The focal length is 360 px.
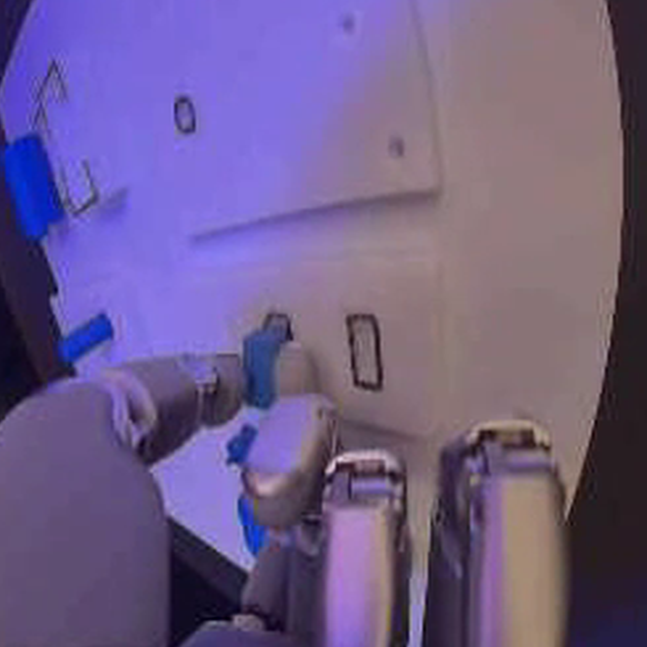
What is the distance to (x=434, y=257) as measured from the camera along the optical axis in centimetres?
11.5

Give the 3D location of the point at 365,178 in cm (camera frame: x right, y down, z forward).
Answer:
(1.4, -3.6, 11.2)

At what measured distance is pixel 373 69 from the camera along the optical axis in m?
0.10

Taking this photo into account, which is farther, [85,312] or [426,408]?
[85,312]

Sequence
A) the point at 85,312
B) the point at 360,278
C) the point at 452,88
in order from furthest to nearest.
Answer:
the point at 85,312 → the point at 360,278 → the point at 452,88

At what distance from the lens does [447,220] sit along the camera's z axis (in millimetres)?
109

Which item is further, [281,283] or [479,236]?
[281,283]

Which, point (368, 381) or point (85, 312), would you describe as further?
point (85, 312)

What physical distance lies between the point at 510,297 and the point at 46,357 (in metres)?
0.53

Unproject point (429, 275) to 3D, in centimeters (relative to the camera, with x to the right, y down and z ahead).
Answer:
(3.4, -1.3, 11.7)

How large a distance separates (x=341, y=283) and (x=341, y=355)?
0.02 metres

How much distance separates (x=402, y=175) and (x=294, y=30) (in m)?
0.05

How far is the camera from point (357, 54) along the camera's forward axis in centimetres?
9.9

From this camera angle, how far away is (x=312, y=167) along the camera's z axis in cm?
11.8

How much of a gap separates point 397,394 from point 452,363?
22 millimetres

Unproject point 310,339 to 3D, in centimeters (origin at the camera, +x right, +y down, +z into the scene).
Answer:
(-0.5, 0.5, 14.4)

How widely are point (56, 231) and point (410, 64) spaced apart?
0.28 meters

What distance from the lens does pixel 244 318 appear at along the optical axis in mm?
161

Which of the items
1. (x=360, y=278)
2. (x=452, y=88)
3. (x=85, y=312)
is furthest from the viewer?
(x=85, y=312)

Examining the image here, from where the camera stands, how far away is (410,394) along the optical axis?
131 millimetres

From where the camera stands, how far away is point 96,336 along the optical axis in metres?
0.21

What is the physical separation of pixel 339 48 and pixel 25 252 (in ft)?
1.27

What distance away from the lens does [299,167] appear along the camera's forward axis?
0.394ft
